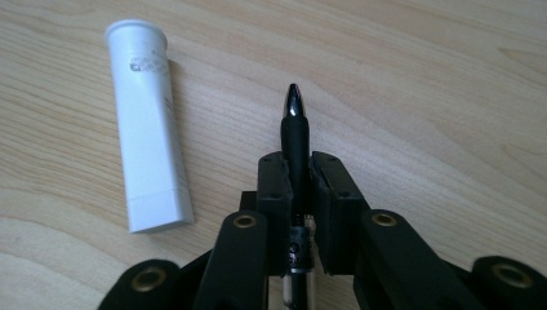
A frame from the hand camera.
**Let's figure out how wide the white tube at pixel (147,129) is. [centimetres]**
2.1cm.

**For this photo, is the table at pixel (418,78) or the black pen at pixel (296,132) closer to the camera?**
The black pen.

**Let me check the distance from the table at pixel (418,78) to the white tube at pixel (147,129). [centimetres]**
12.9cm.

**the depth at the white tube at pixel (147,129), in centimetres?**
10.8cm.

